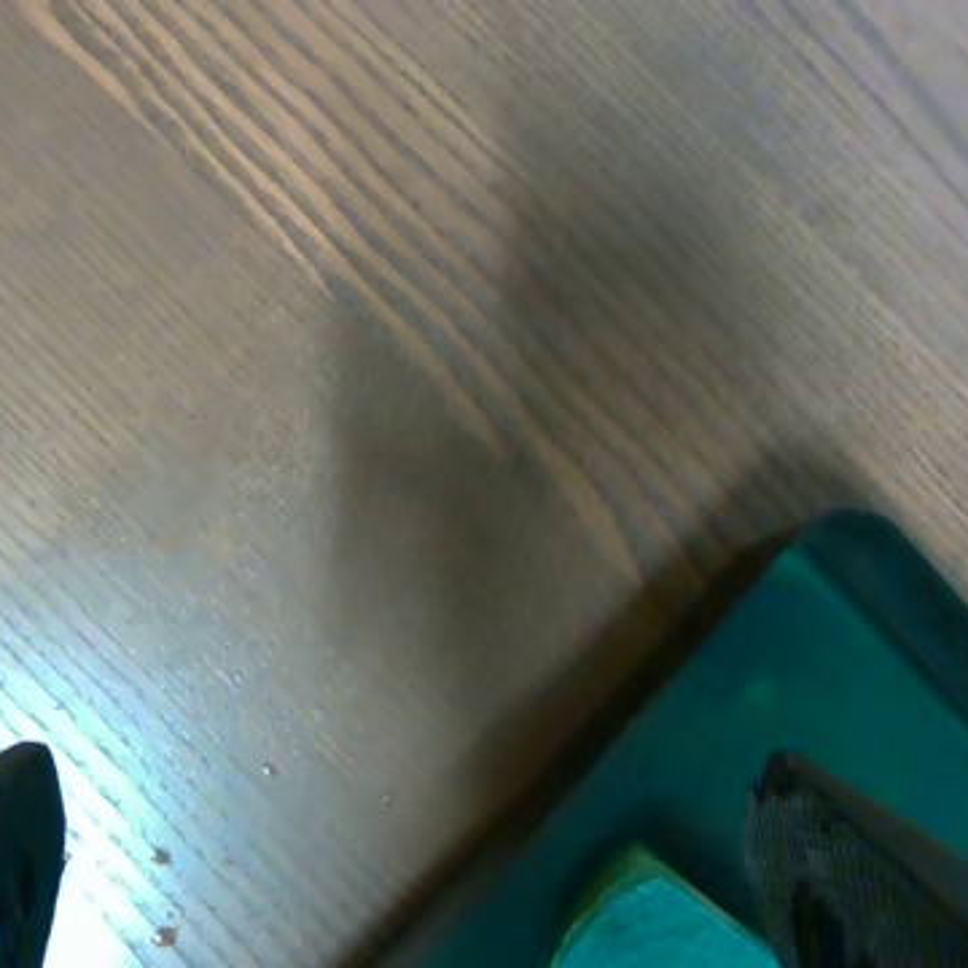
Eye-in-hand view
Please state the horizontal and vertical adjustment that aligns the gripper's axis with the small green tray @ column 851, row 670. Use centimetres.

Go 14.6 cm to the right and 10.8 cm down.

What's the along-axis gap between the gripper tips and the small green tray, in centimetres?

Around 15.9 cm forward.

